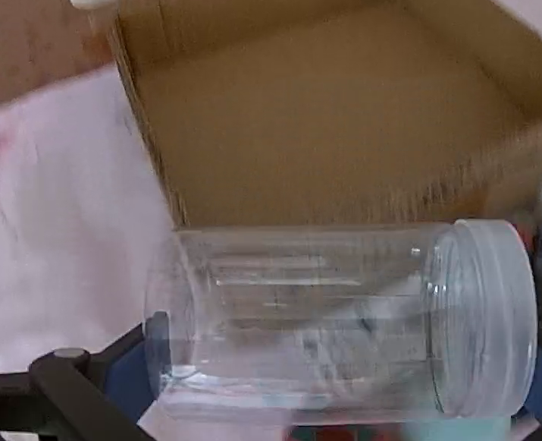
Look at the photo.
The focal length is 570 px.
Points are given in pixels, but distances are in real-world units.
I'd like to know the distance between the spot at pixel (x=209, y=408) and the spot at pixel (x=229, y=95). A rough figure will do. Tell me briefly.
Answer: Approximately 30 cm.
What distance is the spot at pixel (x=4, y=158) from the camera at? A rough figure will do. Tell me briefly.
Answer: Roughly 39 cm.
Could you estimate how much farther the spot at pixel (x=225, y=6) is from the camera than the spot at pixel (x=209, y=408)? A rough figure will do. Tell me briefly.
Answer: About 29 cm.
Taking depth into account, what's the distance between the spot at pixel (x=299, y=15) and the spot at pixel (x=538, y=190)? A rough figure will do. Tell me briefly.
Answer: Roughly 24 cm.
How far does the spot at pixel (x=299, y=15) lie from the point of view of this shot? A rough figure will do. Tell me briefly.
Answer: Roughly 44 cm.
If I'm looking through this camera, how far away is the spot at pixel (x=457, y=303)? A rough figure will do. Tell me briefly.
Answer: Approximately 12 cm.
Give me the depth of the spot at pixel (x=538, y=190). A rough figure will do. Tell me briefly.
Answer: About 31 cm from the camera.
